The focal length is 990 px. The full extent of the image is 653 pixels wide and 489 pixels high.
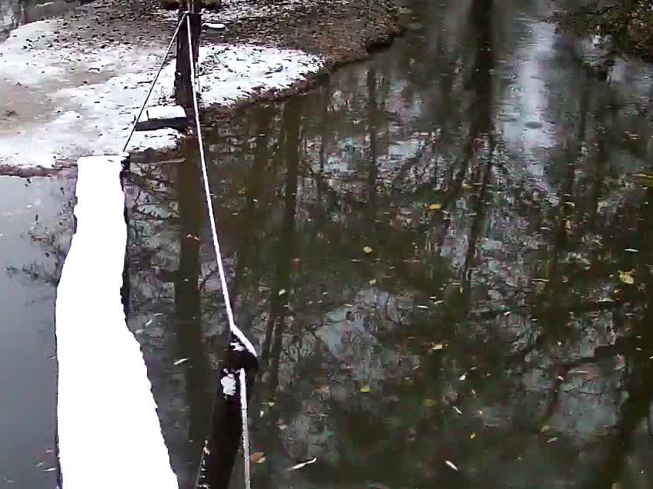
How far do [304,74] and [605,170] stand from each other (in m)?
4.20

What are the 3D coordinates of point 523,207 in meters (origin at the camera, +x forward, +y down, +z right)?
(9.24, -0.34, 1.77)

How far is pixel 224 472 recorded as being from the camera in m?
3.49

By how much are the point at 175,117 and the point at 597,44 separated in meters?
8.80

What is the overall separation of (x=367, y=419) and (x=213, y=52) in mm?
8485

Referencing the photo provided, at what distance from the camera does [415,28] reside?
1601 centimetres

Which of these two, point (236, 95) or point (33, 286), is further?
point (236, 95)

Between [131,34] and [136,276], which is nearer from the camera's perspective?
[136,276]

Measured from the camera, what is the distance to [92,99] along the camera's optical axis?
11.2 metres

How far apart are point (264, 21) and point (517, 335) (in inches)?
377

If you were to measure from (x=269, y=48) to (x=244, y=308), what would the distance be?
298 inches

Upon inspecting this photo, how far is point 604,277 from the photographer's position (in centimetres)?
797

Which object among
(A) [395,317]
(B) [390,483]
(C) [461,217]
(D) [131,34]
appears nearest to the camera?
(B) [390,483]

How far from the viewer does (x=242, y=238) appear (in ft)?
26.8

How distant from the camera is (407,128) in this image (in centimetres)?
1118

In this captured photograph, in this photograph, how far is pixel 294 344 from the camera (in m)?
6.63

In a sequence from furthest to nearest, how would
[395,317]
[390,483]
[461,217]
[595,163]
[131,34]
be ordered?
[131,34], [595,163], [461,217], [395,317], [390,483]

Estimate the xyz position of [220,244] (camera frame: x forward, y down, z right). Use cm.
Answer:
(799, 0, -86)

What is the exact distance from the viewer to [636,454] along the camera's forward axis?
5791mm

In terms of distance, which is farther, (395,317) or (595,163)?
(595,163)

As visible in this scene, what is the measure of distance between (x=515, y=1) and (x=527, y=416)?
45.8ft

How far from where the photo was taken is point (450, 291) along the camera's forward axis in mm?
7500

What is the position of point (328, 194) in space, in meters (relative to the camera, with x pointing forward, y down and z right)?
(9.27, -0.47, 0.01)
